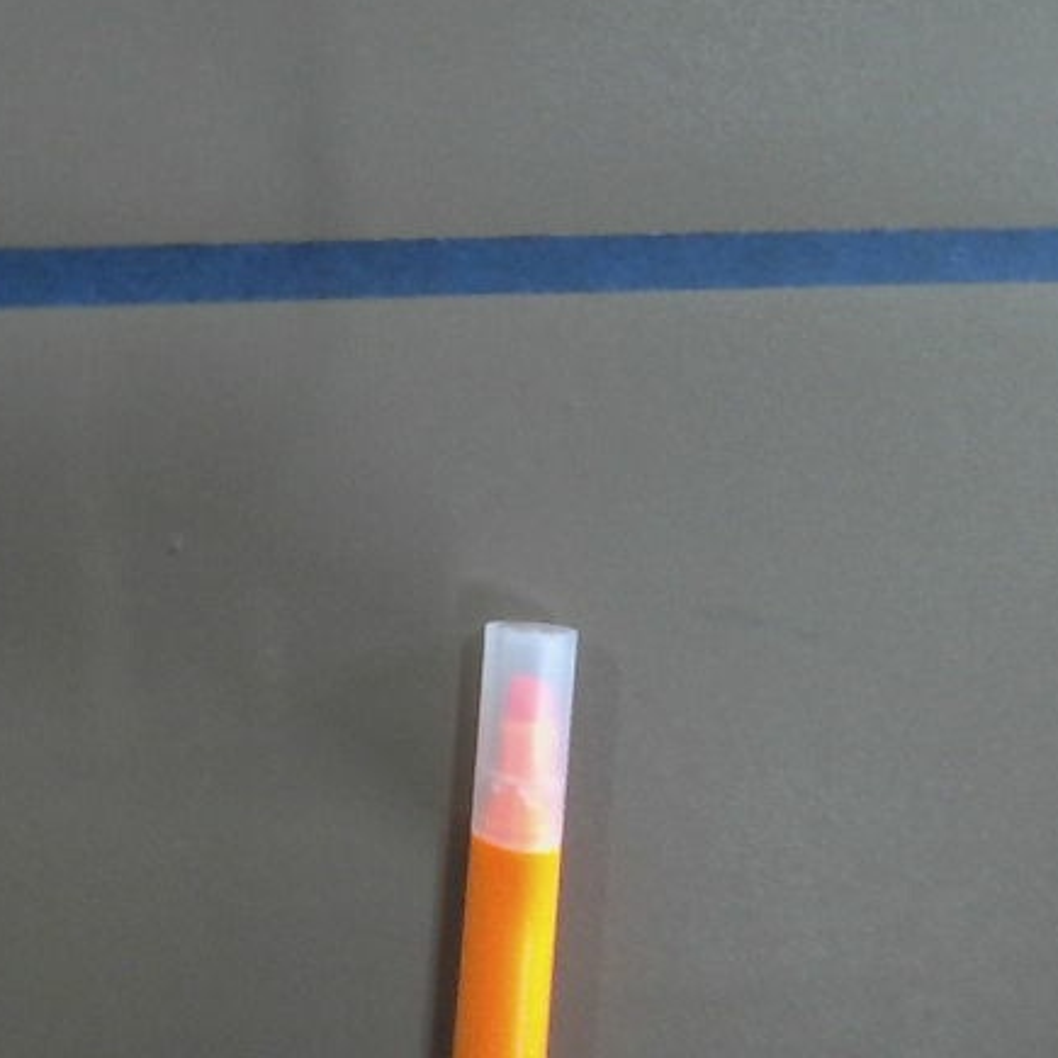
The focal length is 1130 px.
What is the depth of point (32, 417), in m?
0.188
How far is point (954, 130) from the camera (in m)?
0.203
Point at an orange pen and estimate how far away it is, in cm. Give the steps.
Pixel: (531, 657)
Edge pixels: (474, 838), (561, 844)
Apparent size = sqrt((561 - 474)^2 + (844 - 838)^2) = 87 px
Actual size: about 1.4 cm
Depth = focal length * actual size / apparent size = 1130 * 1.4 / 87 = 18.2 cm
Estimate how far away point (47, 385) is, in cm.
18.9
